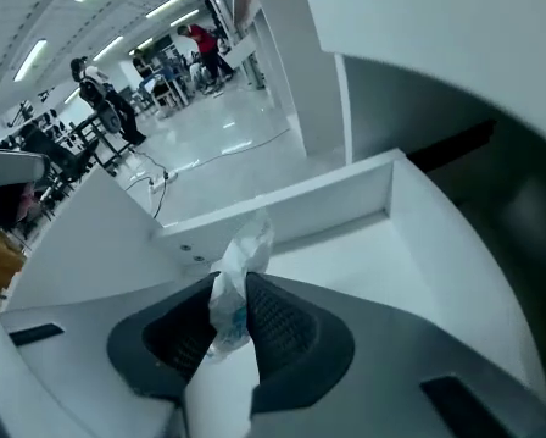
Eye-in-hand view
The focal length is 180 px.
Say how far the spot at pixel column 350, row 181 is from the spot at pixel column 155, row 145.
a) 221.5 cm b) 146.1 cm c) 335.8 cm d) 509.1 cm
a) 221.5 cm
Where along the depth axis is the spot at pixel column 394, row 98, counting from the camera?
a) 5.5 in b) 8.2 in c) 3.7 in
a) 5.5 in
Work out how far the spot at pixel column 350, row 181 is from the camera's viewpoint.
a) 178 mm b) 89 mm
a) 178 mm
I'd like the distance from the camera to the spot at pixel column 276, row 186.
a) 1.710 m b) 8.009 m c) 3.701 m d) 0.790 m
d) 0.790 m
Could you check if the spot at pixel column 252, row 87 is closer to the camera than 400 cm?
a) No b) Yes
b) Yes
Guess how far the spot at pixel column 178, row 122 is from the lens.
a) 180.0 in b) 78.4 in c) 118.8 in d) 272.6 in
b) 78.4 in
